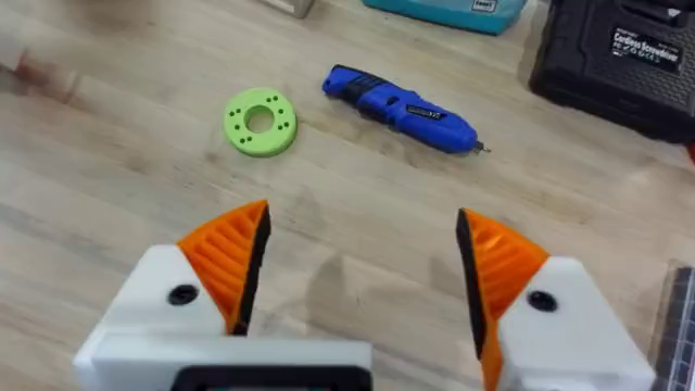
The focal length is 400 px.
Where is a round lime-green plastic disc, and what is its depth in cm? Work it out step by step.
Pixel: (262, 144)
Edges: (224, 122), (295, 122)
Apparent span = 295 - 224 = 71 px
Physical span ≈ 8.8 cm
Depth = focal length * physical span / apparent span = 400 * 8.8 / 71 = 49.6 cm
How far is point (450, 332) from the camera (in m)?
0.47
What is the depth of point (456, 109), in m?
0.54
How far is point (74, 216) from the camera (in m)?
0.47
